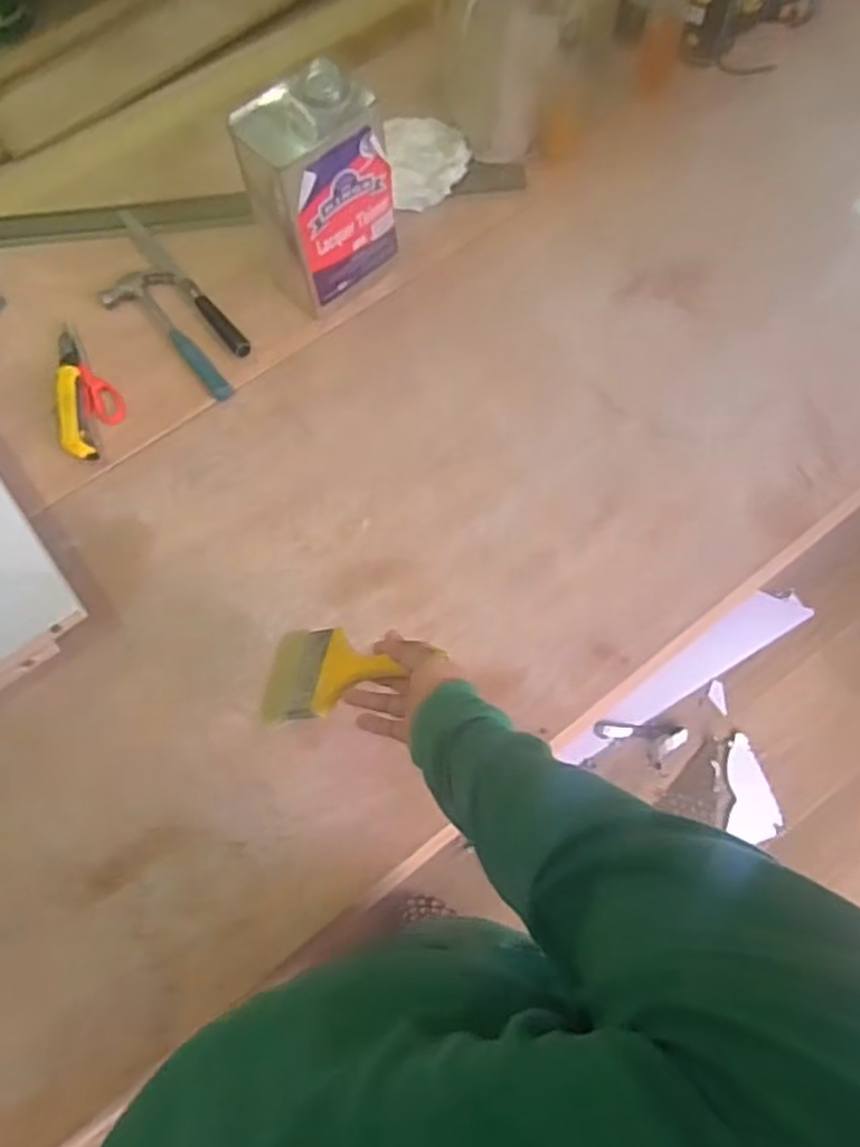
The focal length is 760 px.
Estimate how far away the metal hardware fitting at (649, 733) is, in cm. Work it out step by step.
Opposite edges: (599, 721), (669, 756)
Actual size across the line of sight ≈ 13.8 cm
Size in the image = sqrt((669 - 599)^2 + (756 - 721)^2) = 78 px
Depth = focal length * actual size / size in the image = 760 * 13.8 / 78 = 134.5 cm
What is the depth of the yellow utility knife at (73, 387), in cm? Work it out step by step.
Opposite edges: (64, 328), (88, 462)
Actual size across the line of sight ≈ 17.2 cm
Size in the image = sqrt((88 - 64)^2 + (462 - 328)^2) = 136 px
Depth = focal length * actual size / size in the image = 760 * 17.2 / 136 = 96.1 cm
